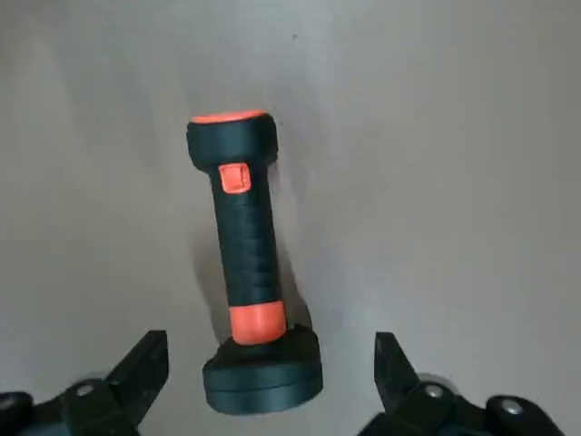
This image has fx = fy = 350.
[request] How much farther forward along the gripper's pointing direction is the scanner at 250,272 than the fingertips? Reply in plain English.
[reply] Only counting the approach direction, the scanner at 250,272 is forward of the fingertip plane by 4.0 centimeters.
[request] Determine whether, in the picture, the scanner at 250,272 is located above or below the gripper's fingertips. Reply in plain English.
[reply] The scanner at 250,272 appears above the gripper's fingertips in the picture.
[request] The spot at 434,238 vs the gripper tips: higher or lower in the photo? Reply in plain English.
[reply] In the photo, the spot at 434,238 appears higher than the gripper tips.
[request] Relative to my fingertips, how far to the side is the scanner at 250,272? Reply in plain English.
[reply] The left/right gap between the gripper fingers and the scanner at 250,272 measures 1.5 centimeters left.
